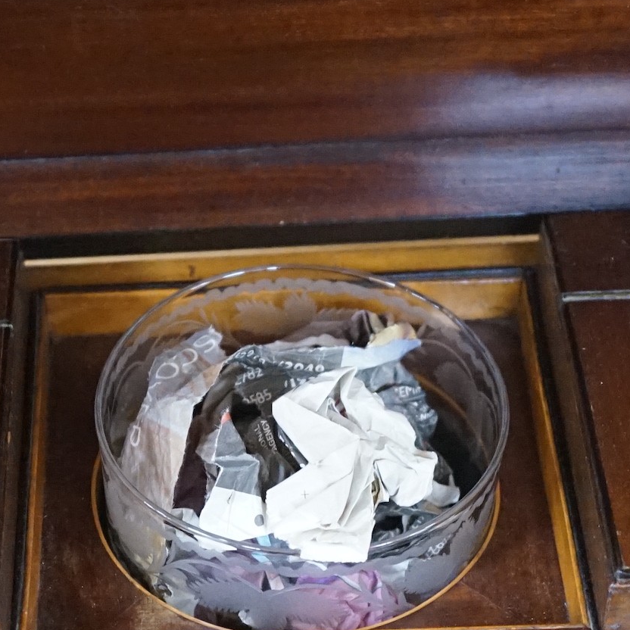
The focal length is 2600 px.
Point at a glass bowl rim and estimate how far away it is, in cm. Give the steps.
Pixel: (292, 553)
Edge pixels: (95, 399), (506, 426)
Size in pixels = √((506 − 95)² + (426 − 399)²) = 412 px
True size ≈ 10.0 cm
Distance = focal length × true size / size in pixels = 2600 × 10.0 / 412 = 63.1 cm
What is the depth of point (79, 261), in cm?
69.3
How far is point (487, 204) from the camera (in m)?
0.681
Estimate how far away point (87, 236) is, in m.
0.683
